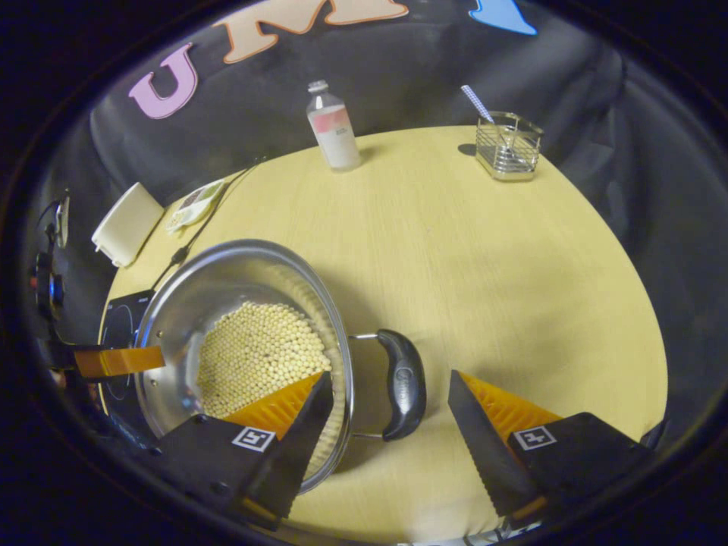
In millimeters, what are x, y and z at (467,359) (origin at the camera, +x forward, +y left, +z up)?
(181, -86, -83)

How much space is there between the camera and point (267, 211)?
0.389m

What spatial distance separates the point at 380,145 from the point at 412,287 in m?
0.370

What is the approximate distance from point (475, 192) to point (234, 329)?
36.5 cm

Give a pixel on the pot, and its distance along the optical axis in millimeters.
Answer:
[209, 299], 245 millimeters

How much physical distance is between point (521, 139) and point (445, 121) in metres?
0.292

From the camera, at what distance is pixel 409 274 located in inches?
9.71

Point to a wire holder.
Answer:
(509,145)

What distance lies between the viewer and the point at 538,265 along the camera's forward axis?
0.210 m

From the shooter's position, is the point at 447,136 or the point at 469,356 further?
the point at 447,136

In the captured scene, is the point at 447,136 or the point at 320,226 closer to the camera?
the point at 320,226

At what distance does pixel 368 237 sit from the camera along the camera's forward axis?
0.293 metres

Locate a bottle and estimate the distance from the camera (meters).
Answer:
(334, 127), 0.317 meters

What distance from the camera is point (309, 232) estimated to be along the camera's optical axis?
32.6 cm

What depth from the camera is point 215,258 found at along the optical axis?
218 millimetres

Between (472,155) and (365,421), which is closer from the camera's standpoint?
(365,421)

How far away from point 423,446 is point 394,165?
43.3cm

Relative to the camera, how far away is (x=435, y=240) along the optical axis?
0.864 ft

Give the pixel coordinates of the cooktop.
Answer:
(122,333)

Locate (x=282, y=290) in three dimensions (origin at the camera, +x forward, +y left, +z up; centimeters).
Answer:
(23.5, 8.2, -2.0)

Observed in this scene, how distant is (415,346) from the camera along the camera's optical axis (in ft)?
0.658
